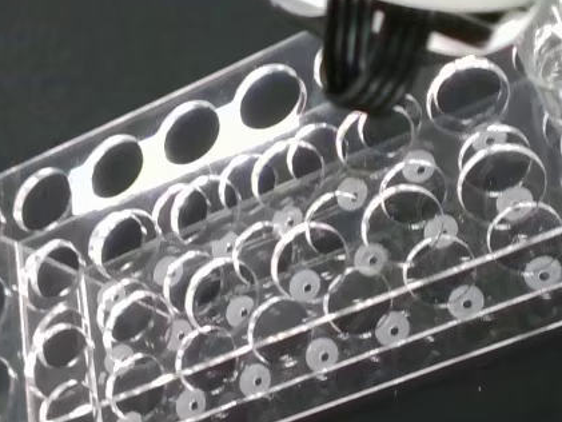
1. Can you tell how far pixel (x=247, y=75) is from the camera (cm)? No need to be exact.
22 cm.
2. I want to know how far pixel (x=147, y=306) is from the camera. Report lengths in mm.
274 mm.
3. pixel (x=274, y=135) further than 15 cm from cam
Yes.
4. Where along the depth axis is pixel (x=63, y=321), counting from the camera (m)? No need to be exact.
0.27 m.
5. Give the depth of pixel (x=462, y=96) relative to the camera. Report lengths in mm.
265 mm.
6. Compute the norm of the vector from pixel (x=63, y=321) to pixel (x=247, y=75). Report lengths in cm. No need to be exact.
10 cm.
